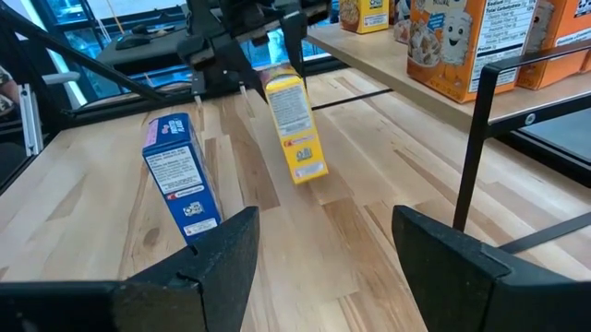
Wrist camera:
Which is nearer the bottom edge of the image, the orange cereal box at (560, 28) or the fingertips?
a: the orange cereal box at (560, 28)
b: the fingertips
b: the fingertips
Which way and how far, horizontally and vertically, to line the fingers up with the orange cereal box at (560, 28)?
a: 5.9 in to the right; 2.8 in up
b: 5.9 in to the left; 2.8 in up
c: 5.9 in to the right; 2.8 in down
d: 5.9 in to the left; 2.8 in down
a: 5.9 in to the right; 2.8 in up
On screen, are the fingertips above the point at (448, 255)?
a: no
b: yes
b: yes
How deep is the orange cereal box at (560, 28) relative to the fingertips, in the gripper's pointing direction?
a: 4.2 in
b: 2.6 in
a: 4.2 in
